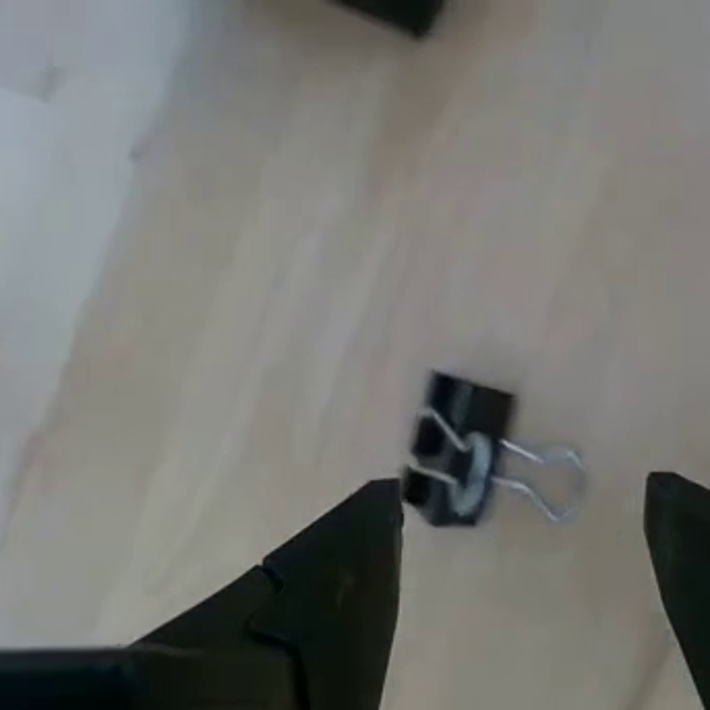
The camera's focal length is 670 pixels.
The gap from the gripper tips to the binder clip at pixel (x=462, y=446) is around 4.3 centimetres.
